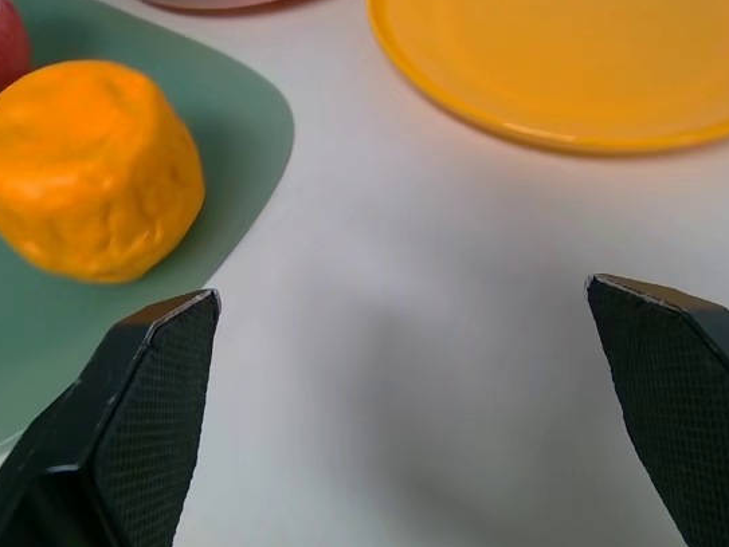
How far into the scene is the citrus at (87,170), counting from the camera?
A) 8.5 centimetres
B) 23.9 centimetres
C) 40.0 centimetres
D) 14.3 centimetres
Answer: D) 14.3 centimetres
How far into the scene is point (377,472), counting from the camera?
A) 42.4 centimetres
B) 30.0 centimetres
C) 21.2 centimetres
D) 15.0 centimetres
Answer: D) 15.0 centimetres
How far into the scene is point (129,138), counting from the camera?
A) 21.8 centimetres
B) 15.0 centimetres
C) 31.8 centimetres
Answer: B) 15.0 centimetres
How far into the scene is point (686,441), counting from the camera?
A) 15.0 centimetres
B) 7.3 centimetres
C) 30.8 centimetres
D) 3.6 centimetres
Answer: B) 7.3 centimetres
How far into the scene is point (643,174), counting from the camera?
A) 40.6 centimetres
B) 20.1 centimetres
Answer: B) 20.1 centimetres
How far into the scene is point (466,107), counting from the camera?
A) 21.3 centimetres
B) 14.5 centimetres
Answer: A) 21.3 centimetres
